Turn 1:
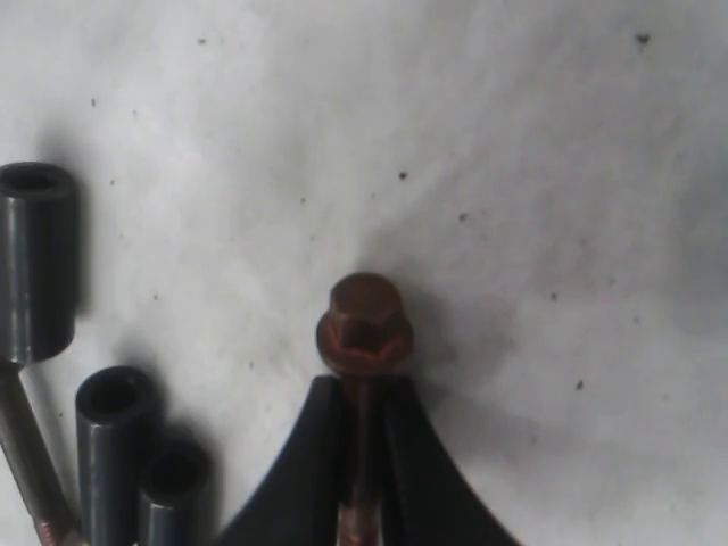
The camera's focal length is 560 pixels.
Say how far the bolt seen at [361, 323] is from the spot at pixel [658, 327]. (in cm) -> 5.0
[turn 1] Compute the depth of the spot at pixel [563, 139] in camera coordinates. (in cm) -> 8.9
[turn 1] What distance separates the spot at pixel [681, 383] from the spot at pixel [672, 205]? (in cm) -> 3.3
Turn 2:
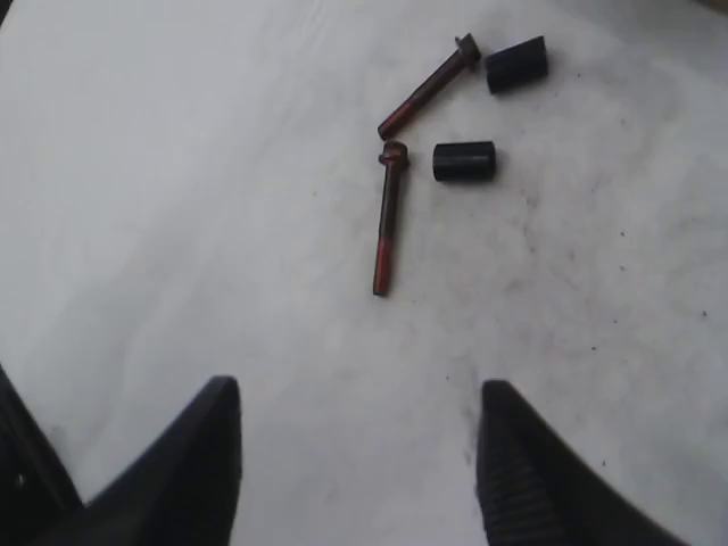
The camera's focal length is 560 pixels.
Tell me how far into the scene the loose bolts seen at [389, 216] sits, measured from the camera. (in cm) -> 30.4
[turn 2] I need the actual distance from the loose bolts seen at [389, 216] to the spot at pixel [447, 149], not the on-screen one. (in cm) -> 4.7
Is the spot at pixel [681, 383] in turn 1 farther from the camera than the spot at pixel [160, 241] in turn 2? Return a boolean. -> false
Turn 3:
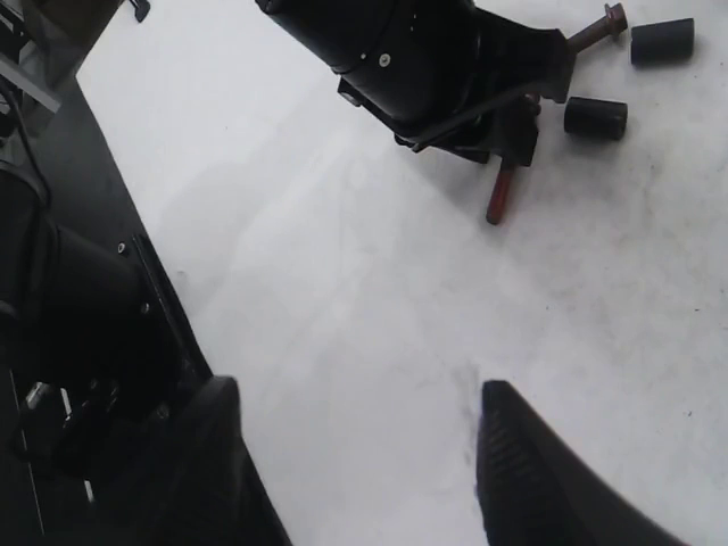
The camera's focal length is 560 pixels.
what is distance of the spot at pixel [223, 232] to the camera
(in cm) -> 44.4
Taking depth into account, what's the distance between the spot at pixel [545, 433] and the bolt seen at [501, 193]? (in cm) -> 24.2
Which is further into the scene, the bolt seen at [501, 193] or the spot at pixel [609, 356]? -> bolt seen at [501, 193]
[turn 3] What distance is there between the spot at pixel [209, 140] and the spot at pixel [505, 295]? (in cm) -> 29.8
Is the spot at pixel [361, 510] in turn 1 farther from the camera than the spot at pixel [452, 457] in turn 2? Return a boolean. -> false
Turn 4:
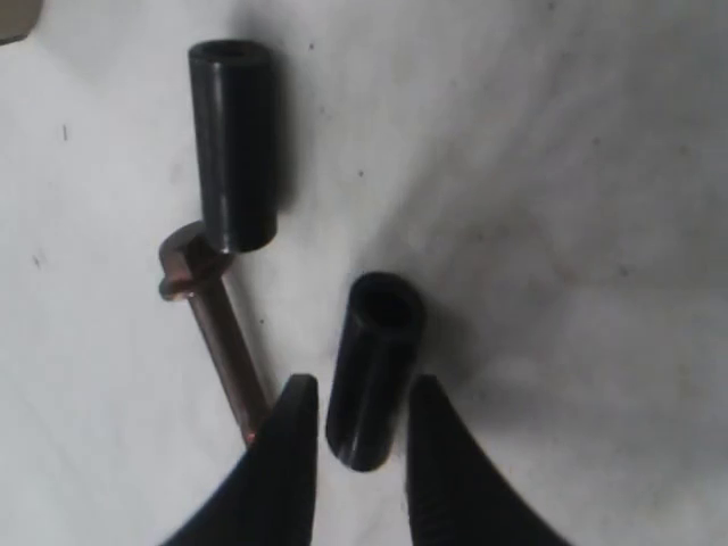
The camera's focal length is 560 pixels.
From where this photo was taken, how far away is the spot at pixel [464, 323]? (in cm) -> 11.3
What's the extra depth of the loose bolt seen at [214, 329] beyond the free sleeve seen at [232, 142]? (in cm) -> 2.8
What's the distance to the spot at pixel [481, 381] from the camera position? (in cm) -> 11.7
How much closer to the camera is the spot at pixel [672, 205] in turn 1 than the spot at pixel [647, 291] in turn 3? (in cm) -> 19.2
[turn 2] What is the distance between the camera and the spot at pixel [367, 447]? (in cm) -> 29.2
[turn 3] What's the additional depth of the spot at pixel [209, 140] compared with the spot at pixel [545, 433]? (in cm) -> 38.6
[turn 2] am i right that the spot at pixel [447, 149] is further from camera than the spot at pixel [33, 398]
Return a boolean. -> false
